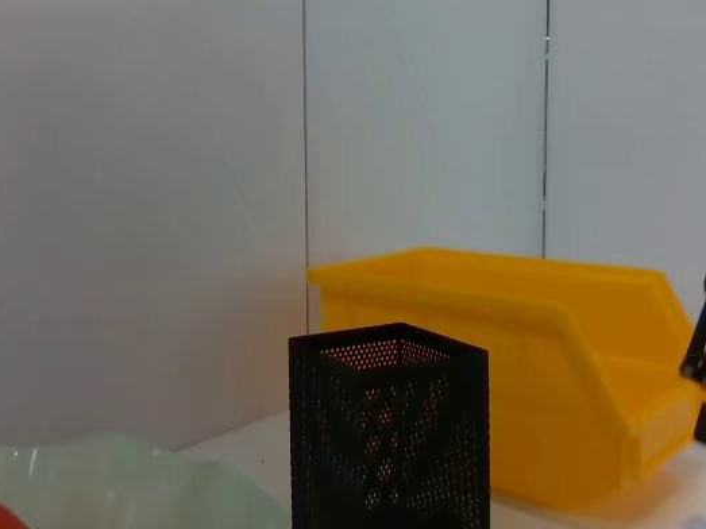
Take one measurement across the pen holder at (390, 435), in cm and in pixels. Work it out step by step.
Physical size ≈ 9.7 cm
Opposite edges: (290, 425), (489, 425)
Apparent size = 489 - 290 = 199 px
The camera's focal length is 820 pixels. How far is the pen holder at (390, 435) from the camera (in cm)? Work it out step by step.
Depth = focal length × physical size / apparent size = 820 × 9.7 / 199 = 40.0 cm
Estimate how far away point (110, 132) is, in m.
0.51
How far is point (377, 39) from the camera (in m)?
0.70
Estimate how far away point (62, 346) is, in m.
0.50
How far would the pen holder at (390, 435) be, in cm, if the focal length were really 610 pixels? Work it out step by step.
Depth = focal length × physical size / apparent size = 610 × 9.7 / 199 = 29.7 cm
